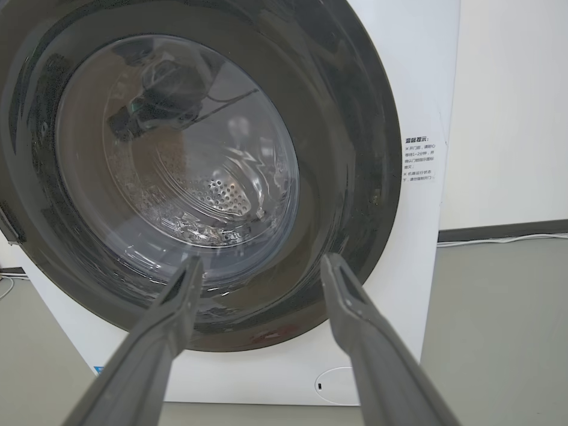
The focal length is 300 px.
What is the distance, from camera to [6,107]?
0.289 metres

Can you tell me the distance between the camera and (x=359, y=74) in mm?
236

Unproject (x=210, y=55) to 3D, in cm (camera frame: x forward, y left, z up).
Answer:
(25.8, 6.5, 14.1)

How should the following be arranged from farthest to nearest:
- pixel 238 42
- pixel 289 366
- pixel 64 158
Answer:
pixel 289 366
pixel 64 158
pixel 238 42

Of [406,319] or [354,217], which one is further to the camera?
[406,319]

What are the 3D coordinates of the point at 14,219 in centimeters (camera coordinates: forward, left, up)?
(35.0, 35.3, -0.9)

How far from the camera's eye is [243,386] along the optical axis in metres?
0.523

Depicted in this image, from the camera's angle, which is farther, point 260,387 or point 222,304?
point 260,387

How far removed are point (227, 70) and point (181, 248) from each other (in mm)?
251

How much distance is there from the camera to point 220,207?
1.286ft

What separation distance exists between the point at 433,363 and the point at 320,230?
474mm

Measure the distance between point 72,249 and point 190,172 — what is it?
0.650 feet

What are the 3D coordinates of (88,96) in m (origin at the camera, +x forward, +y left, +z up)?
(0.307, 0.217, 0.130)

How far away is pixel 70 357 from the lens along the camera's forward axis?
689 mm

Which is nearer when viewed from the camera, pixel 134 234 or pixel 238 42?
pixel 238 42

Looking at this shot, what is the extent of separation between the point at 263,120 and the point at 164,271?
254mm

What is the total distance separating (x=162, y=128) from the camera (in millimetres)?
344

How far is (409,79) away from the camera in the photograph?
0.888ft

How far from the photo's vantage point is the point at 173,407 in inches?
21.89

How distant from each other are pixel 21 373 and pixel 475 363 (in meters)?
1.029

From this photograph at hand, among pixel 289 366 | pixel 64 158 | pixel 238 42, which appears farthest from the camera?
pixel 289 366

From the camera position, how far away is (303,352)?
0.468 meters

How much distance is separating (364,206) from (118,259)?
0.336m
